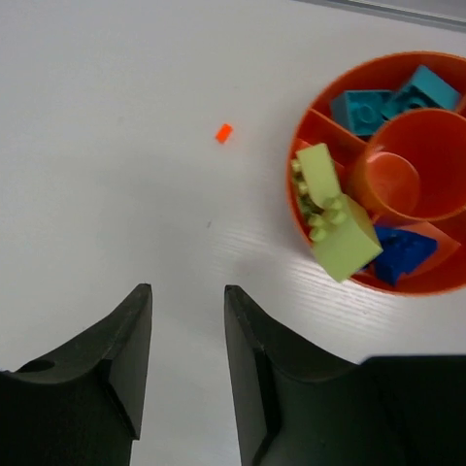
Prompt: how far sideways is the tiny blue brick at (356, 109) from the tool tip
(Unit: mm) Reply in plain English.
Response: Roughly 117 millimeters right.

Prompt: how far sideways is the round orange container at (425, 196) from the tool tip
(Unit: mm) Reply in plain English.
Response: Roughly 173 millimeters right.

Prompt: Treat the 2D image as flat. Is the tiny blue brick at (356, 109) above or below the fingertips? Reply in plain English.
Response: In the 2D image, the tiny blue brick at (356, 109) is above the fingertips.

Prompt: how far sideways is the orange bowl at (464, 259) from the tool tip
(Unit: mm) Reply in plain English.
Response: Roughly 186 millimeters right.

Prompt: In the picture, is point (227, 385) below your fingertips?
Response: Yes.

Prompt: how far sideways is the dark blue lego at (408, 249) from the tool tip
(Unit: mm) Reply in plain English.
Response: Roughly 148 millimeters right.

